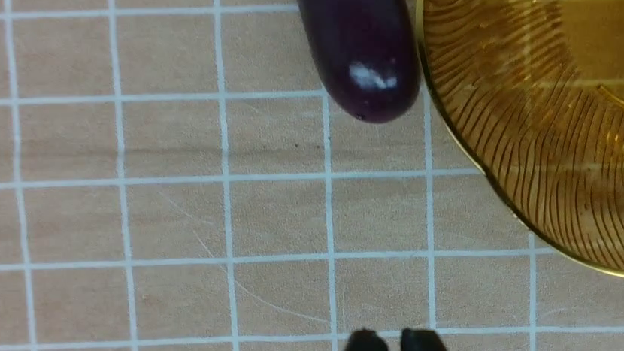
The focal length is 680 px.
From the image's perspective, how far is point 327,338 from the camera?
0.327 metres

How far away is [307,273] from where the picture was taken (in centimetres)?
32.7

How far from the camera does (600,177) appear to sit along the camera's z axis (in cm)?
31.0

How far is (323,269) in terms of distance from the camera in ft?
1.071

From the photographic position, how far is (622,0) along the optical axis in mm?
311

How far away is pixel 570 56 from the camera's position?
12.32 inches

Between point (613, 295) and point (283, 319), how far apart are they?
16.1 centimetres

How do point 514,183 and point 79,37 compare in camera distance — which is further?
point 79,37

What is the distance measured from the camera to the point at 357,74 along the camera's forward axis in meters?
0.288

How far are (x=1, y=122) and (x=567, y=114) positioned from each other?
266mm

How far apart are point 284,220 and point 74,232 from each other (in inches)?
3.93

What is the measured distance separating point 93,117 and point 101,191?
0.035 metres

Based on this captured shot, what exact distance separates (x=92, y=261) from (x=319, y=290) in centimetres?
11.0

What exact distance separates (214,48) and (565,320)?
0.213 meters

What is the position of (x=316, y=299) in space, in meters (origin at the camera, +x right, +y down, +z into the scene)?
(0.002, 0.060, 0.327)

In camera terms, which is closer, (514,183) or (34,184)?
(514,183)

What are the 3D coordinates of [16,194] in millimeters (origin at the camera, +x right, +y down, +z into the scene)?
(-139, 9, 338)

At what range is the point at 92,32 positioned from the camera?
333 millimetres

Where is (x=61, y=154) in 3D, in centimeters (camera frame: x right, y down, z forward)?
(-11.7, -0.9, 33.5)

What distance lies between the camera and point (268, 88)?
32.6cm
